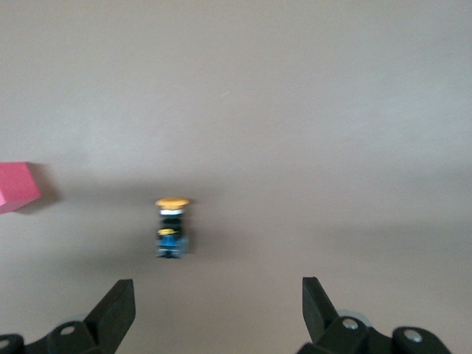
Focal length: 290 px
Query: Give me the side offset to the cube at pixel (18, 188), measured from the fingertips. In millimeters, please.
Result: 285 mm left
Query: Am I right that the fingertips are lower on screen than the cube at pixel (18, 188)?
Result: yes
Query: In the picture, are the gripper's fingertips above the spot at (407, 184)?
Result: no
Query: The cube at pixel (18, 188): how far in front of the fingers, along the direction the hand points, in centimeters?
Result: about 22.7 cm
